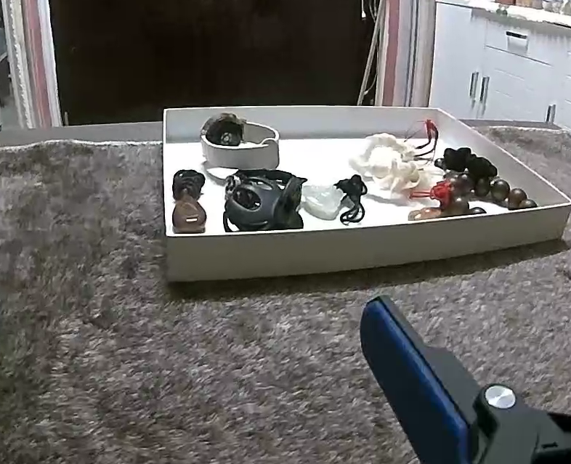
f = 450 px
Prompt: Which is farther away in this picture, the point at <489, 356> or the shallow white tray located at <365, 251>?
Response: The shallow white tray located at <365, 251>.

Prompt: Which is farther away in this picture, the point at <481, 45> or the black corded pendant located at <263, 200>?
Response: The point at <481, 45>.

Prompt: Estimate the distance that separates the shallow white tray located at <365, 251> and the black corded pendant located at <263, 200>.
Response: 7.3 cm.

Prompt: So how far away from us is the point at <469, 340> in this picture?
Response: 23.9 cm.

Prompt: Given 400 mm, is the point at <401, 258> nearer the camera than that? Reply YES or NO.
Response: YES.

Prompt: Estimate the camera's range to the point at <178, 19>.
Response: 164.0 cm.

